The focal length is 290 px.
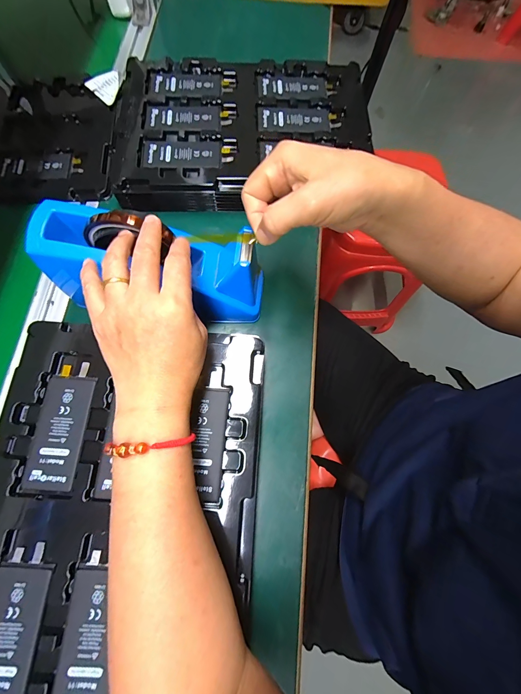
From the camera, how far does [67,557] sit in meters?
0.234

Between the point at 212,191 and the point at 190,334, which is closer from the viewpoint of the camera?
the point at 190,334

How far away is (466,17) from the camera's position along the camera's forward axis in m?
1.537

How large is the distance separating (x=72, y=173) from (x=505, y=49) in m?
2.290

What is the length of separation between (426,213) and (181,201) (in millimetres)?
290

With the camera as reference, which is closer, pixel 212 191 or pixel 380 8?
pixel 212 191

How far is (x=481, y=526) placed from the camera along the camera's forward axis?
20.9cm

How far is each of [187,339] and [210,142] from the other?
30.6 cm

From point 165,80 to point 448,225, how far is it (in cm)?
42.7

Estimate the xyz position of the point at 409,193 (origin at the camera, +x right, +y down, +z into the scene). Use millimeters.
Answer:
(108, -112, 211)

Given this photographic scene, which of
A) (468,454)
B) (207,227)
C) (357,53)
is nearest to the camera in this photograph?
(468,454)

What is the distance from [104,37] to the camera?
51.4cm

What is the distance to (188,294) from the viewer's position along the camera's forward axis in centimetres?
21.3

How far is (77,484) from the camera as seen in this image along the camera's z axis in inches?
9.77

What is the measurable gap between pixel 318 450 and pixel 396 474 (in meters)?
0.266

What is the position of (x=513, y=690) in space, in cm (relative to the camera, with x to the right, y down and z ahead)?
(13.1, 17.8, 15.1)

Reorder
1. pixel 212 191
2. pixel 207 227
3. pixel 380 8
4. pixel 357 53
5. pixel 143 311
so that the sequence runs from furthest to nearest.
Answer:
pixel 357 53, pixel 380 8, pixel 207 227, pixel 212 191, pixel 143 311

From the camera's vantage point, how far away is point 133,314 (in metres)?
0.198

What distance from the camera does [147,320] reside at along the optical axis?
199 mm

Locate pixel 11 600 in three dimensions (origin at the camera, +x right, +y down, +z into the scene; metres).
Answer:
(-0.192, 0.196, 0.224)

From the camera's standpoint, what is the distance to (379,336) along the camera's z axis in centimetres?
113.5

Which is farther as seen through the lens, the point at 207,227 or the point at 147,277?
the point at 207,227

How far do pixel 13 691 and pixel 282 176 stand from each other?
0.427m
